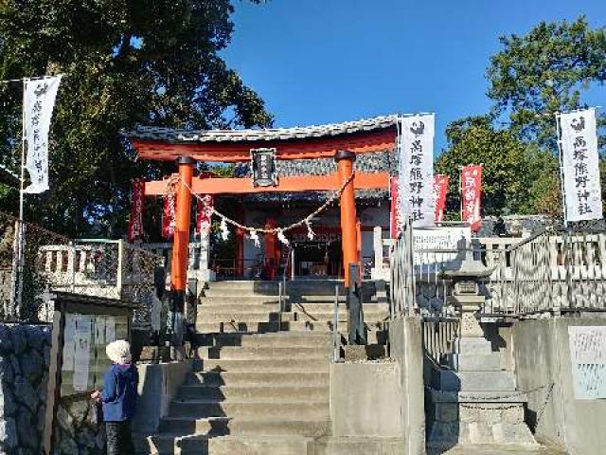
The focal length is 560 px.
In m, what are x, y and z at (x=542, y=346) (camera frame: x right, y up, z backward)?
(3.27, -1.63, -7.60)

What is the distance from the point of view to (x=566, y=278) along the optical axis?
7215 millimetres

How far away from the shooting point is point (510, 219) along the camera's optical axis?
2416cm

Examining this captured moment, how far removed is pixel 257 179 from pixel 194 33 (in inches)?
327

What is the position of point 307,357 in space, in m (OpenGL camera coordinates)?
(0.07, -2.21, -9.41)

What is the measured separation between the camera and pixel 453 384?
827 cm

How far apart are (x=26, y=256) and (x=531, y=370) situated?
8.08m

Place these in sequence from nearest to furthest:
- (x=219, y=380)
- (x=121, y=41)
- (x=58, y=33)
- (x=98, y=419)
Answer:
(x=98, y=419), (x=219, y=380), (x=58, y=33), (x=121, y=41)

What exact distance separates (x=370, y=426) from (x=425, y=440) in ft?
2.51

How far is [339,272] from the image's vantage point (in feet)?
81.9

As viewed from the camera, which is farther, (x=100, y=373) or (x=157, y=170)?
(x=157, y=170)

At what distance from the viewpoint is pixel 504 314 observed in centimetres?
945

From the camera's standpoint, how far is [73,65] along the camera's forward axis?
14.4 meters

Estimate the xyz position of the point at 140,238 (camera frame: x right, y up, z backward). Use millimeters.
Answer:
(-5457, -366, -18656)

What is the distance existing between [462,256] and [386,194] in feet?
24.4

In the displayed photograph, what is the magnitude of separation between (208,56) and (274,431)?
15.9m

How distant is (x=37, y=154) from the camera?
11.8m

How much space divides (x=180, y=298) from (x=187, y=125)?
1232 centimetres

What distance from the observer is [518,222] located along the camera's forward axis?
24.1 m

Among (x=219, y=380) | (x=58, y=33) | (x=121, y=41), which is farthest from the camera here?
(x=121, y=41)

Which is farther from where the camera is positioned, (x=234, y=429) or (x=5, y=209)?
(x=5, y=209)

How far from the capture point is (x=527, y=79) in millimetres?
33438

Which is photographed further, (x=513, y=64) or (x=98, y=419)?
(x=513, y=64)
